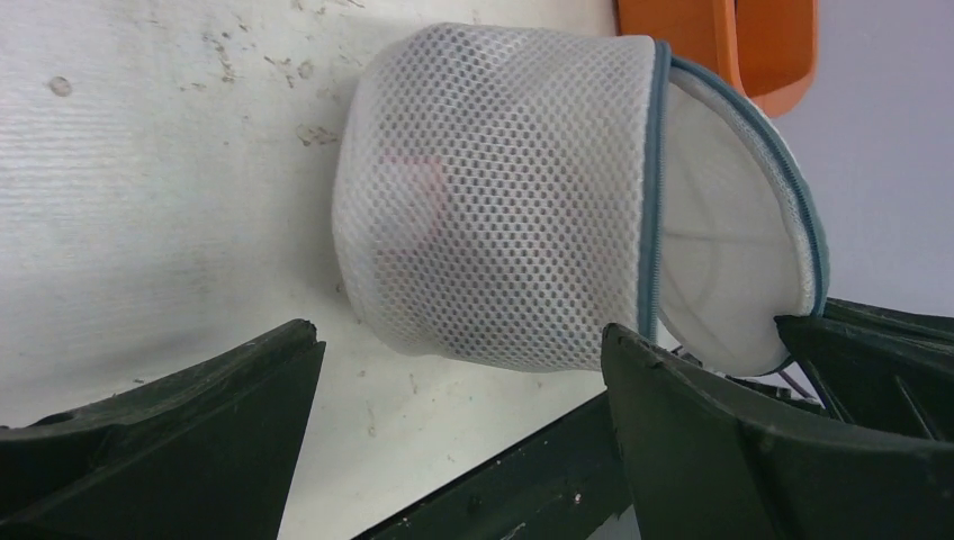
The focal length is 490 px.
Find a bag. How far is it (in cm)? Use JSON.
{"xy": [570, 191], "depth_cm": 17.1}
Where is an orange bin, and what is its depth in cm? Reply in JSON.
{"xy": [749, 38], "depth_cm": 55.0}
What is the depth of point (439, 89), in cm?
17.6
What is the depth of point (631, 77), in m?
0.17
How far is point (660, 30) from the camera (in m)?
0.40
